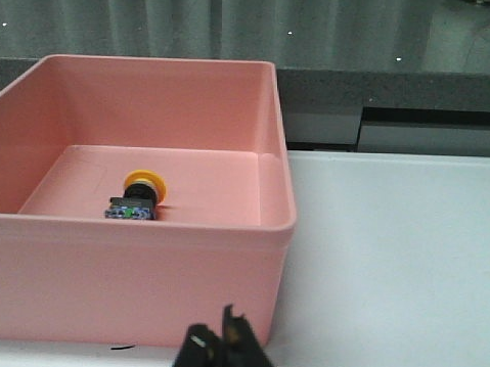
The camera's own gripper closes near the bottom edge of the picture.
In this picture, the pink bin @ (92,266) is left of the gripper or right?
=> Left
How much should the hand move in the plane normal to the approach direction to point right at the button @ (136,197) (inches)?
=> 2.7 in left, 2.3 in down
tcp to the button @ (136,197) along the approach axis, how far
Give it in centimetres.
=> 30.9 cm
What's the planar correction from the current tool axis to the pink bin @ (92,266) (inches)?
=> 2.8 in left, 2.0 in down
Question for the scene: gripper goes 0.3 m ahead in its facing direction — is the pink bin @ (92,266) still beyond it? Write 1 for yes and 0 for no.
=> 0
